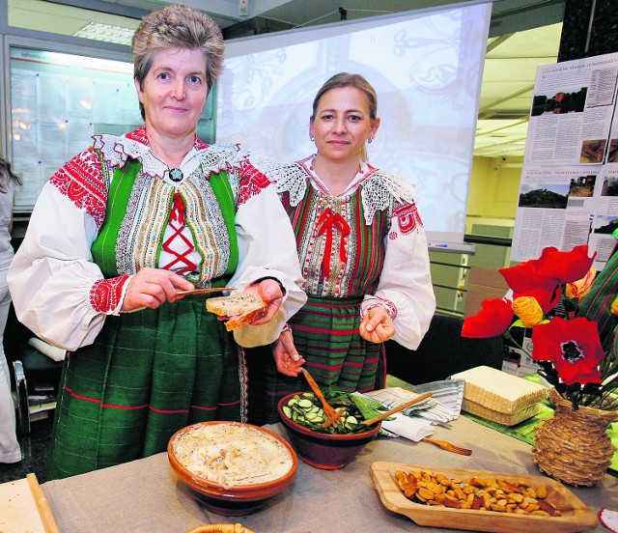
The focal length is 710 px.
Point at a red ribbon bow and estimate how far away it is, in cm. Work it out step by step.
Position in the image: (327, 228)
Endpoints: (327, 278), (331, 210)
Size in the image = sqrt((331 - 327)^2 + (278 - 210)^2) = 68 px
Real size ≈ 18.1 cm
Depth = focal length * real size / size in the image = 710 * 18.1 / 68 = 189.0 cm
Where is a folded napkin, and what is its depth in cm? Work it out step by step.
Position in the image: (430, 406)
Endpoints: (366, 395), (461, 402)
Size in the image = sqrt((461 - 366)^2 + (402 - 395)^2) = 95 px
Real size ≈ 22.1 cm
Depth = focal length * real size / size in the image = 710 * 22.1 / 95 = 165.2 cm
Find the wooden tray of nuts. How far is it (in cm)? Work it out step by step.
Position in the image: (479, 498)
Endpoints: (375, 485), (595, 516)
Size in the image = sqrt((595 - 375)^2 + (516 - 485)^2) = 222 px
Real size ≈ 38.5 cm
Depth = focal length * real size / size in the image = 710 * 38.5 / 222 = 123.1 cm
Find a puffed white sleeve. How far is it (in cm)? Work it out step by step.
Position in the image: (62, 275)
Endpoints: (48, 182), (71, 349)
Size in the image = sqrt((71 - 48)^2 + (349 - 182)^2) = 169 px
Real size ≈ 34.1 cm
Depth = focal length * real size / size in the image = 710 * 34.1 / 169 = 143.3 cm
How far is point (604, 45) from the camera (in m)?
2.43
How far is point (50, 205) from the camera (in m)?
1.45
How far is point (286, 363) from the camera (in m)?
1.68
